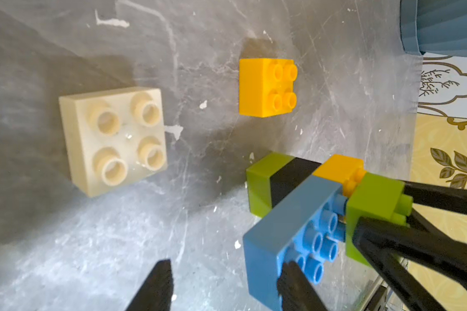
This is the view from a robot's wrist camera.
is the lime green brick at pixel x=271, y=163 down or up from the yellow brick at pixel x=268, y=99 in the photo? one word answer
down
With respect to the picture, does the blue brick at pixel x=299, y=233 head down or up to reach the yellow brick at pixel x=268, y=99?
up
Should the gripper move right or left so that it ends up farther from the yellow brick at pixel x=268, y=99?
left
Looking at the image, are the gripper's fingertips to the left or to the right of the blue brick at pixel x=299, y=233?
left
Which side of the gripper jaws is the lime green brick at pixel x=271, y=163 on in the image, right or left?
right
